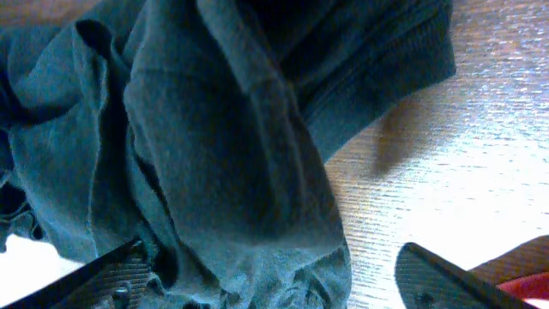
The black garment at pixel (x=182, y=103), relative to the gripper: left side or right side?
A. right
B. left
B. left
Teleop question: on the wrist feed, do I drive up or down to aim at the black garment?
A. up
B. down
A. up
